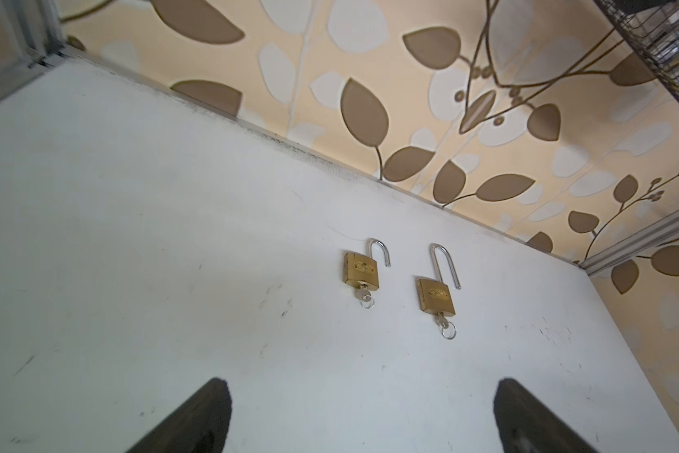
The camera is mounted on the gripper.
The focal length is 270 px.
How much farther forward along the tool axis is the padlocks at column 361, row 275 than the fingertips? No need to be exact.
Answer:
That'd be 9 in.
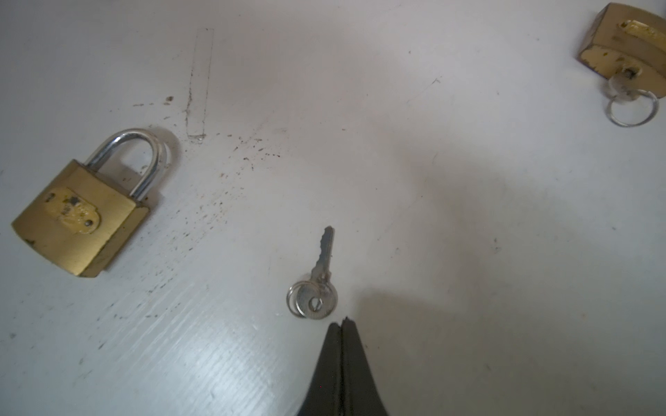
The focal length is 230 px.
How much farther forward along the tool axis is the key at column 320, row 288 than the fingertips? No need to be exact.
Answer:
That'd be 1 in.
